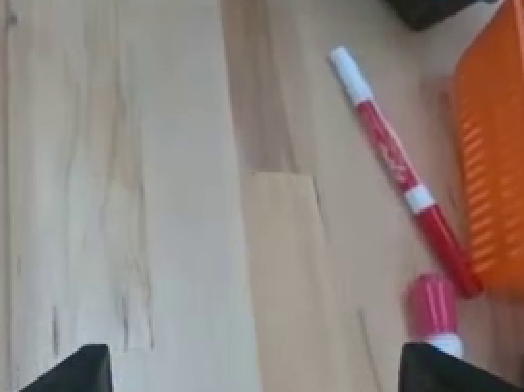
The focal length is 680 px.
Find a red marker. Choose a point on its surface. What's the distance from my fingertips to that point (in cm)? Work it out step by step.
Where the fingertips would meet: at (256, 365), depth ≈ 10.9 cm
Red marker: at (429, 218), depth ≈ 31.7 cm
Ahead = object depth − fingertip depth = 31.7 − 10.9 = 20.8 cm
Right of the fingertips ≈ 10.2 cm
Down from the fingertips ≈ -3.3 cm
Straight-line distance = √(ahead² + right² + down²) = √(20.8² + 10.2² + (-3.3)²) = 23.4 cm
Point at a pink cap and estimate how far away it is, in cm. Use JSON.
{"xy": [429, 291], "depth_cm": 29.7}
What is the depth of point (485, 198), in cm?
31.8
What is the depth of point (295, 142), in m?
0.312
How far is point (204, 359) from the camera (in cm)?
26.3
